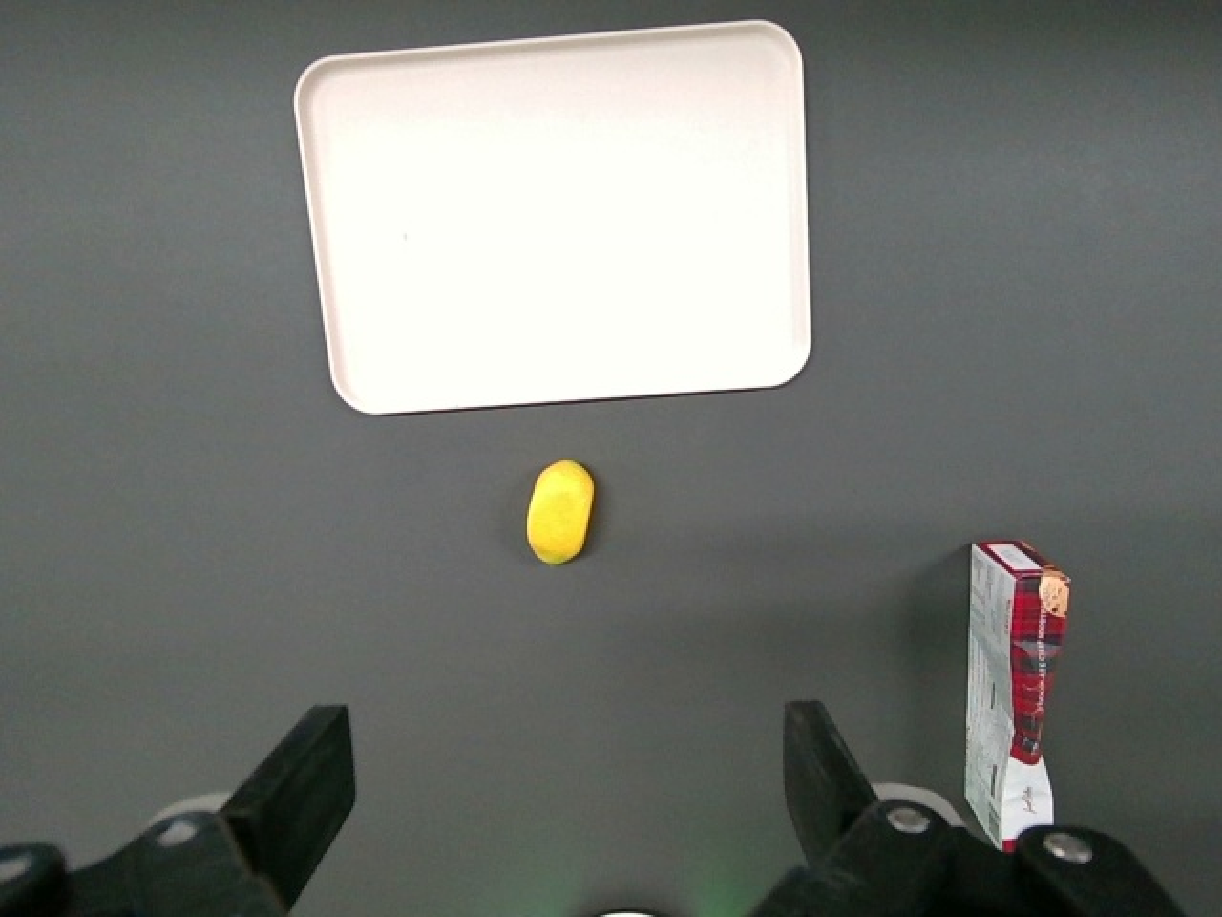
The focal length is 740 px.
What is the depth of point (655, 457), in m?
0.616
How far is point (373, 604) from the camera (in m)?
0.639
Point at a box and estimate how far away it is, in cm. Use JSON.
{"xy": [1020, 593], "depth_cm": 53.7}
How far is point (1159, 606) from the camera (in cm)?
62.0
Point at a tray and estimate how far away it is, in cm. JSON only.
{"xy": [554, 218], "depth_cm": 58.8}
